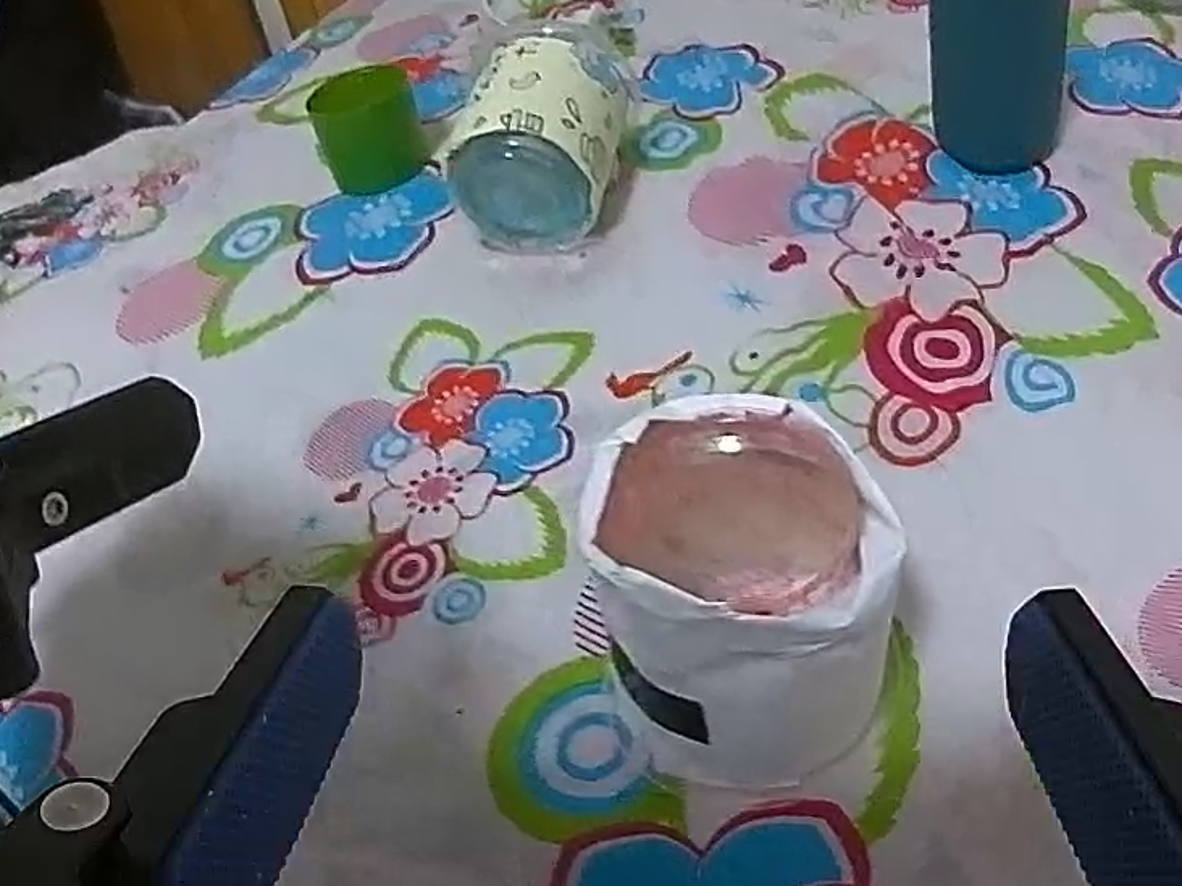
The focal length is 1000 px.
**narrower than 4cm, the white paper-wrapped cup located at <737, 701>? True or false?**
false

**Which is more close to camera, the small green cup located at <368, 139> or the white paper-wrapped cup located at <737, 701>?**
The white paper-wrapped cup, by the look of it.

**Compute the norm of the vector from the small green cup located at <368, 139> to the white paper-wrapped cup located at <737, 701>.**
Best guess: 33.7cm.

